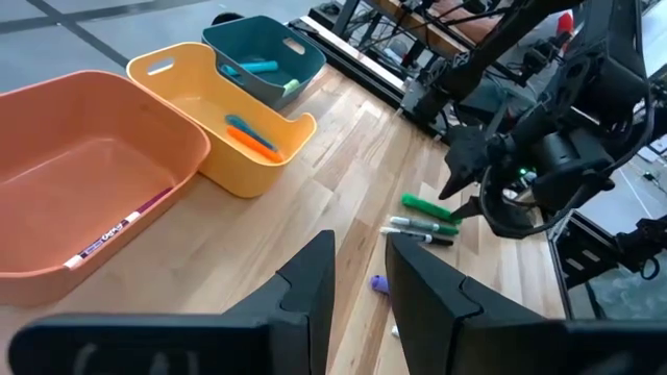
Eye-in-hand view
**Question:** Would telling the robot to swing its gripper rightward in the camera frame send it away from it or toward it, with respect to the marker @ x=81, y=253?
**Answer:** away from it

**Question:** Should an alarm that triggers when the marker @ x=81, y=253 is right of the gripper in the camera view stay silent?
**Answer:** yes

